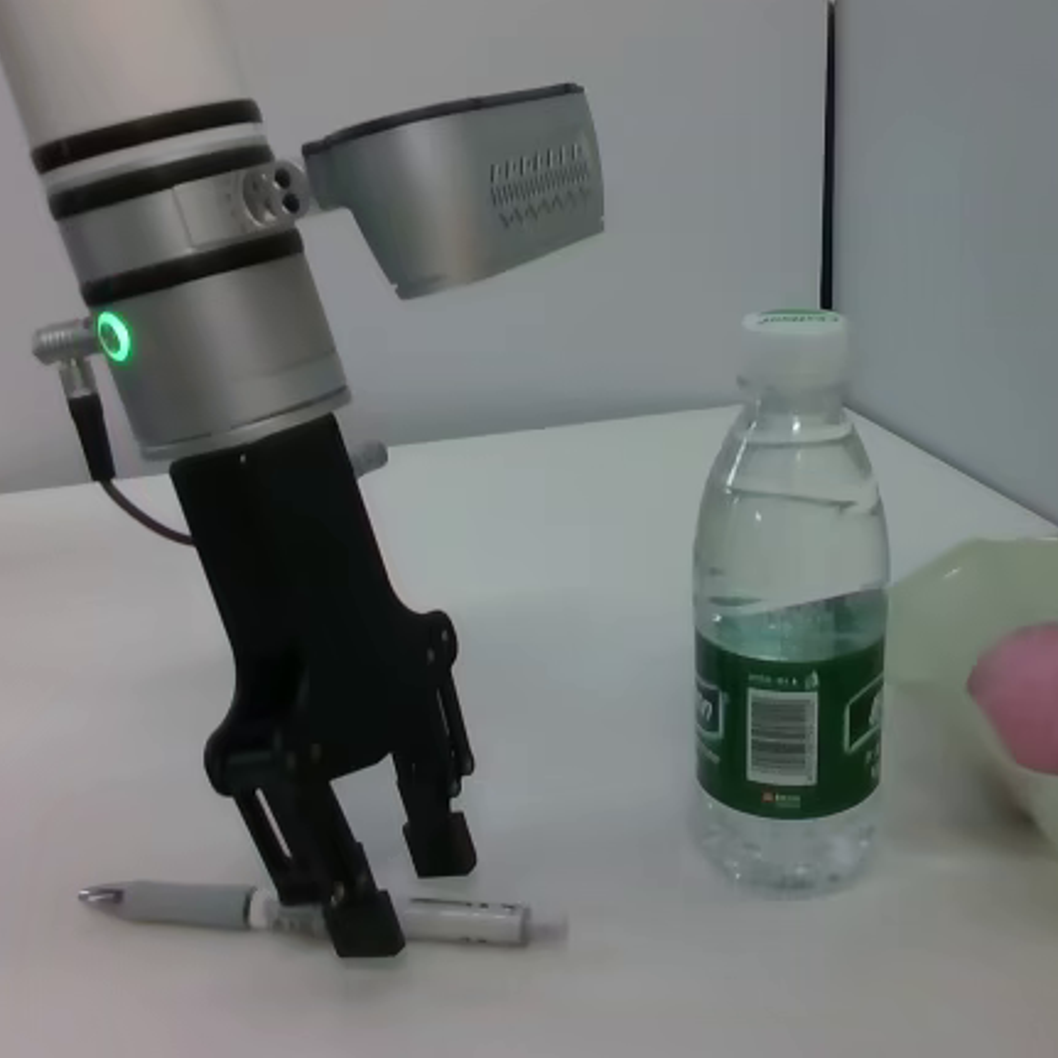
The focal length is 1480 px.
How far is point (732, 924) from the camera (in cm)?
45.6
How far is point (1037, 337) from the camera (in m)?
0.769
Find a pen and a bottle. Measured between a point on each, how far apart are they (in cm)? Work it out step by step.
Pen: at (224, 909), depth ≈ 45.2 cm
Bottle: at (791, 529), depth ≈ 43.0 cm
Difference in the image plane ≈ 20.5 cm
Depth difference = 45.2 - 43.0 = 2.2 cm
Total distance = √(difference in the image plane² + depth difference²) = √(20.5² + 2.2²) = 20.6 cm
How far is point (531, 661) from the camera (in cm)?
63.0
